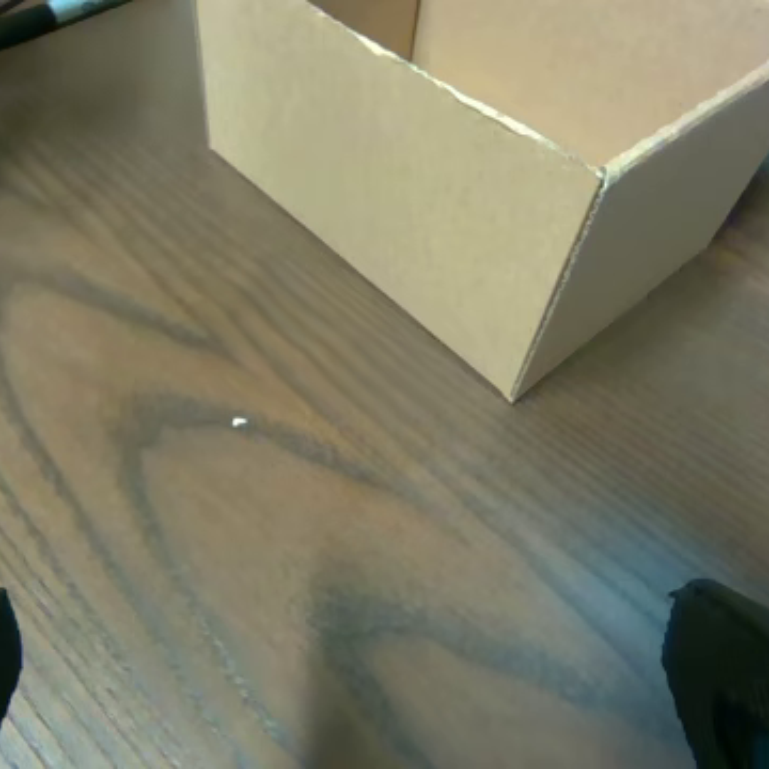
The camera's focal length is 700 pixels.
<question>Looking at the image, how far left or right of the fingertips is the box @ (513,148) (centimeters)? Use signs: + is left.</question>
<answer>-4.8</answer>
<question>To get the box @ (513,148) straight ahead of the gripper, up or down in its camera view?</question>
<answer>up</answer>
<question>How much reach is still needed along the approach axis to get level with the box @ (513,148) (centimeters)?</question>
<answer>12.5</answer>
